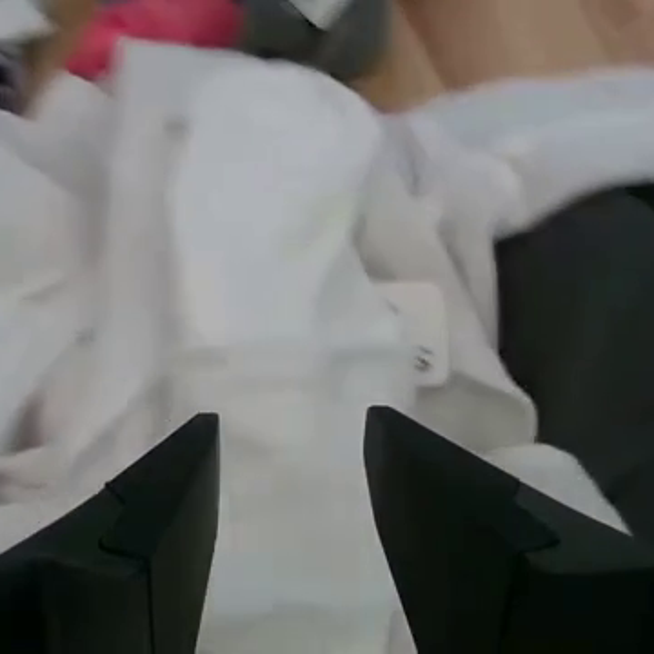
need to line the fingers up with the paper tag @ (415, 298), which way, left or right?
right
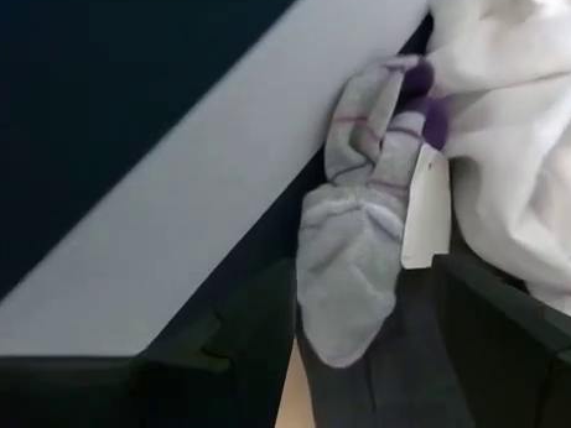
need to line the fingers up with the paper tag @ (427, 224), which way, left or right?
right
